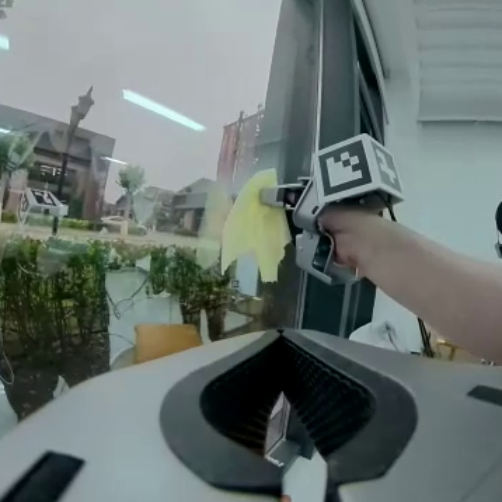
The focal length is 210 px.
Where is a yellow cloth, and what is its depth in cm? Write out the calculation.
Location: (254, 227)
Endpoints: (228, 213), (289, 232)
Span in pixels = sqrt((289 - 228)^2 + (232 - 213)^2) = 64 px
True span ≈ 10.3 cm
Depth = focal length * true span / span in pixels = 210 * 10.3 / 64 = 33.8 cm
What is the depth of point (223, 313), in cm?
46.0
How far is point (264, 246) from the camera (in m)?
0.342
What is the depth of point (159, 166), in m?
0.351
